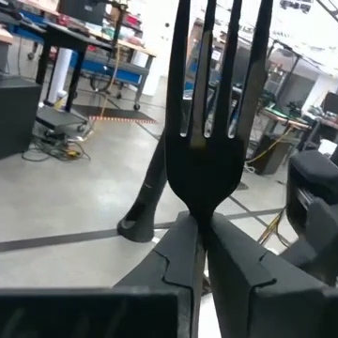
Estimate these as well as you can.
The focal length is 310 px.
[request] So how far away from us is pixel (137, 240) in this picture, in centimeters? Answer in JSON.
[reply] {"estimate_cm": 196.6}
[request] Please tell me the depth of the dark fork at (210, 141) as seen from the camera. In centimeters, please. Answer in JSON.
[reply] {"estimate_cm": 9.5}
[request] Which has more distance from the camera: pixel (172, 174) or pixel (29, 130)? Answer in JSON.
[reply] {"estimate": "pixel (29, 130)"}
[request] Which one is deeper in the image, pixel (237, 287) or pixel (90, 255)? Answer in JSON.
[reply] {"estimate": "pixel (90, 255)"}
